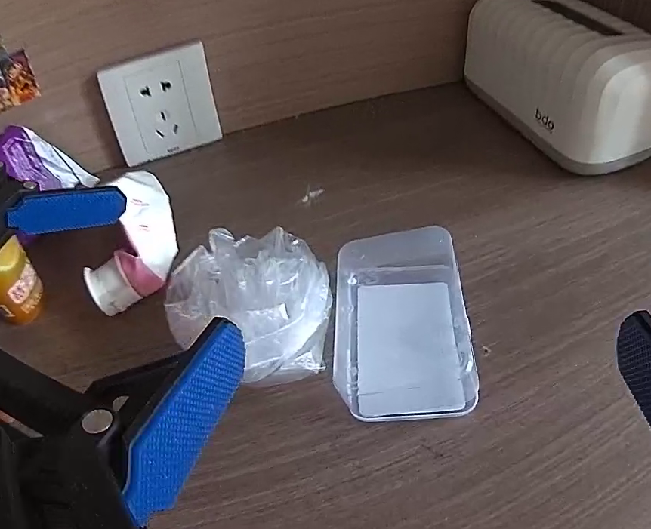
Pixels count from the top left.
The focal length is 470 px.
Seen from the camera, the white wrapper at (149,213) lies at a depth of 27.1cm.
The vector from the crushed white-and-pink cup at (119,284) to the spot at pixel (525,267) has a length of 22.4cm.
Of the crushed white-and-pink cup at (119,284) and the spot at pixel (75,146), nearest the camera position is the crushed white-and-pink cup at (119,284).
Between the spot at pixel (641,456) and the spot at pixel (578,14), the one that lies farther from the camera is the spot at pixel (578,14).
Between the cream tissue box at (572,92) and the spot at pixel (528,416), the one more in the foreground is the spot at pixel (528,416).
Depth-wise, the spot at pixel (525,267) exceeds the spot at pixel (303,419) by 4.0cm.
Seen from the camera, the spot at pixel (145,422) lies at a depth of 8.1cm.
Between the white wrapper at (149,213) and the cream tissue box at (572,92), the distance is 27.7cm.
